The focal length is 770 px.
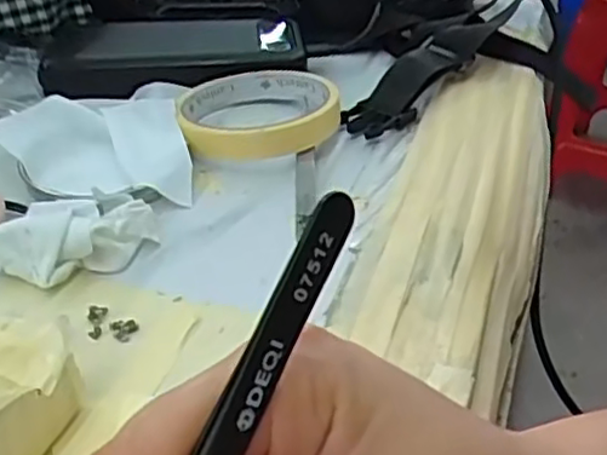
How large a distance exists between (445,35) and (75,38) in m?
0.231

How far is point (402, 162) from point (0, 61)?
10.30 inches

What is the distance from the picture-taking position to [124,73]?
17.94 inches

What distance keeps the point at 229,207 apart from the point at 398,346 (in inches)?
4.59

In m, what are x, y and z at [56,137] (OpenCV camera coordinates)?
(-0.130, -0.048, 0.404)

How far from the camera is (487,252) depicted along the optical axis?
32.6 centimetres

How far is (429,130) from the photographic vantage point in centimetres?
41.8

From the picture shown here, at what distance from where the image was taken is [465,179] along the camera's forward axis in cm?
36.5

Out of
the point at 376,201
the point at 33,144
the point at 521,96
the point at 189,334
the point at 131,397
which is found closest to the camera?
the point at 131,397

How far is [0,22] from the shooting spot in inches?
18.74

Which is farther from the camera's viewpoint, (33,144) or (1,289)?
(33,144)

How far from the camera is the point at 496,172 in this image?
0.376m

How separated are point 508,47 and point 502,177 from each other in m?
0.151

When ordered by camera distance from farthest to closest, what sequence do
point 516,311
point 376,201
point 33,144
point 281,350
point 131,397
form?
point 33,144 > point 376,201 > point 516,311 > point 131,397 > point 281,350

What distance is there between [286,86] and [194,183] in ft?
0.361

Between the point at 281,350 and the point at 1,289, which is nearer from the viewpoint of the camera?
the point at 281,350

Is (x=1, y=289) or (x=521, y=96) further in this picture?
(x=521, y=96)

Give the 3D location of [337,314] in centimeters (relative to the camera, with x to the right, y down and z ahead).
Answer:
(1.3, 3.3, 29.2)

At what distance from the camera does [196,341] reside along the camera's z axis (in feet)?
0.925

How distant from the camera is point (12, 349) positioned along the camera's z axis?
0.747 ft

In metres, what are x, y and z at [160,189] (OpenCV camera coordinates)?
(-0.066, -0.018, 0.355)

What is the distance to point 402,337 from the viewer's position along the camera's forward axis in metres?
0.284

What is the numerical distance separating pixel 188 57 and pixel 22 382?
0.932 feet
